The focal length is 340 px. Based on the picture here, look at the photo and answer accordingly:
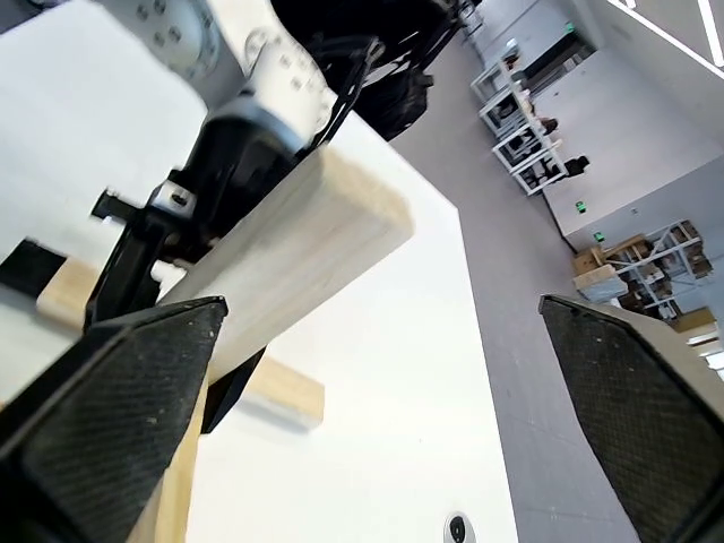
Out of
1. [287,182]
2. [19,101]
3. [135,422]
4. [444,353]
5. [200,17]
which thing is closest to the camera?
[135,422]

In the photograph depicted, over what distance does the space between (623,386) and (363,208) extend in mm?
78

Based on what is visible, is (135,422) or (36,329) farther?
(36,329)

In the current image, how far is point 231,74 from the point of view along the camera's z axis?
0.191 metres

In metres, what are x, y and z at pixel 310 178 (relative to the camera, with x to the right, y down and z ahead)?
(-0.020, -0.033, 0.103)

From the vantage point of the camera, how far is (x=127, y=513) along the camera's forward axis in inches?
2.31

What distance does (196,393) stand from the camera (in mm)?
84

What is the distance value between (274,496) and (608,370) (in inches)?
11.13

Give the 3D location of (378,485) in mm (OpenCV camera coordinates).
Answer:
(1, 200, 346)

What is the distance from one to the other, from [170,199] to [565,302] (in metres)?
0.154

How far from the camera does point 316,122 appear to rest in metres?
0.202

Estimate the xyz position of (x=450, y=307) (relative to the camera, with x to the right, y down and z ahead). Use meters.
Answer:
(0.136, 0.037, 0.632)

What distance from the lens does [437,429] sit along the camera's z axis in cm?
45.0

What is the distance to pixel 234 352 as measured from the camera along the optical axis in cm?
13.7

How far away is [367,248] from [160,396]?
70 mm

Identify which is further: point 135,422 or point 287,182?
point 287,182

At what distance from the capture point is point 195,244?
6.11 inches

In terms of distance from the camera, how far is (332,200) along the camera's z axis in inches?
3.92

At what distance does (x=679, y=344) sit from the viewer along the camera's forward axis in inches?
2.42

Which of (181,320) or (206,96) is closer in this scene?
(181,320)

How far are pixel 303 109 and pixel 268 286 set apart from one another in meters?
0.126

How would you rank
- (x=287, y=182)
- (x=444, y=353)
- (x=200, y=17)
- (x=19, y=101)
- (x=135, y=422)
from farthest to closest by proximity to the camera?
(x=444, y=353) → (x=19, y=101) → (x=200, y=17) → (x=287, y=182) → (x=135, y=422)

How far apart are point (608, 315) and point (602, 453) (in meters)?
0.029
